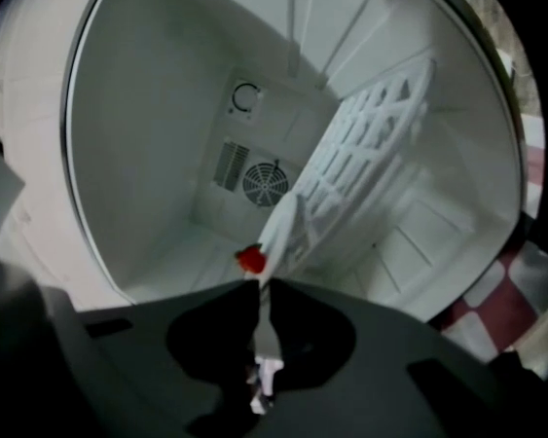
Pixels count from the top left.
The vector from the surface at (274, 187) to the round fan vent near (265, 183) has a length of 18 mm.
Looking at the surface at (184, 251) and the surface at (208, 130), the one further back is the surface at (184, 251).
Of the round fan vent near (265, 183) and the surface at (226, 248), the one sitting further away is the surface at (226, 248).
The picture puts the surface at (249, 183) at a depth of 250 mm.
